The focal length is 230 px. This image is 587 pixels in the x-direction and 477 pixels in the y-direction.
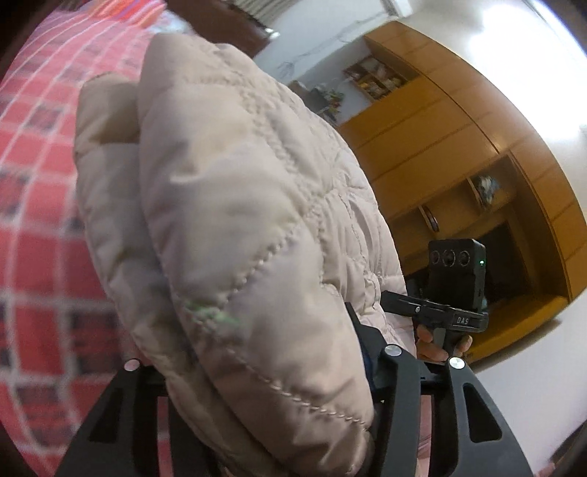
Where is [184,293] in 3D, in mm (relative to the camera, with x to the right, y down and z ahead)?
(-26, 11, 49)

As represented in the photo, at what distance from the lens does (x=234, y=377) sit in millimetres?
50

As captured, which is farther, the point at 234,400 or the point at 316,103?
the point at 316,103

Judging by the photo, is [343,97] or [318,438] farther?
[343,97]

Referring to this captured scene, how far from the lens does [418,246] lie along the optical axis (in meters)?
1.59

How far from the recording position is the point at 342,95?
2370 mm

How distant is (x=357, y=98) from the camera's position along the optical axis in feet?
7.36

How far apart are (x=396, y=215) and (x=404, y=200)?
4.78 inches

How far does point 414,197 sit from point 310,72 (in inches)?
78.54

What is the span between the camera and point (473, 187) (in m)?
1.22

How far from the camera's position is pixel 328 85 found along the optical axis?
2.29 m

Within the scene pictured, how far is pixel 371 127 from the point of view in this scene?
1.63 metres

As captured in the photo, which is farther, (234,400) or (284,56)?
(284,56)

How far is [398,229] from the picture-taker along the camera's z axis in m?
1.67

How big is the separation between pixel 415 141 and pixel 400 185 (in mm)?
404

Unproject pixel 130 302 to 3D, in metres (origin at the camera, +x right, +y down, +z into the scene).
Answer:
(-0.050, 0.016, 0.054)

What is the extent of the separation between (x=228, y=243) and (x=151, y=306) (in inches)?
1.27

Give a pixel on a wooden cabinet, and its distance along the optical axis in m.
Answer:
[459,146], 1.201 m
